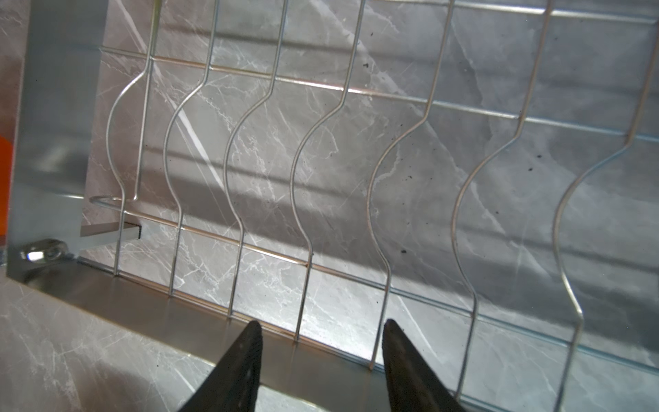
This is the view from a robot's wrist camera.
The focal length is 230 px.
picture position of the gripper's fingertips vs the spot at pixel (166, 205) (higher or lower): lower
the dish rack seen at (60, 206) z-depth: 13.2 cm
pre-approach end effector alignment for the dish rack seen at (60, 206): left: 15.1 cm / up: 2.6 cm
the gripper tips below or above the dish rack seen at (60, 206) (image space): below
